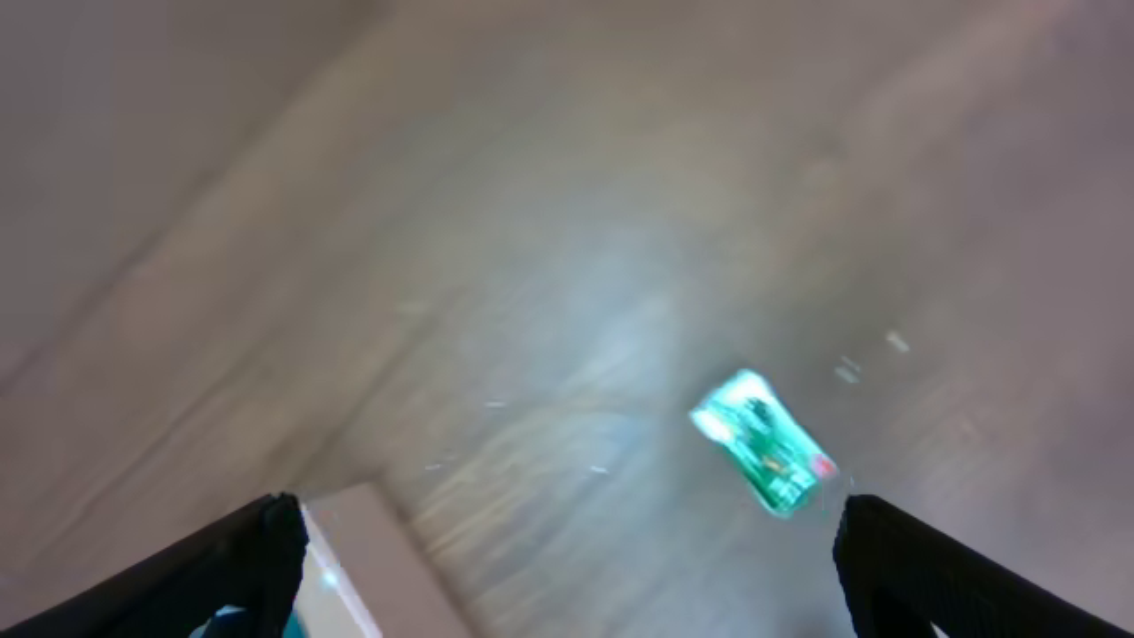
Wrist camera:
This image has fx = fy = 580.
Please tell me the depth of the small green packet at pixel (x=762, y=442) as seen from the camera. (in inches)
approximately 15.8 inches
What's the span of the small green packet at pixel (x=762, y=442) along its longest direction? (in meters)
approximately 0.095 meters
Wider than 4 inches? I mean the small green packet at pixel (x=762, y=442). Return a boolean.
false
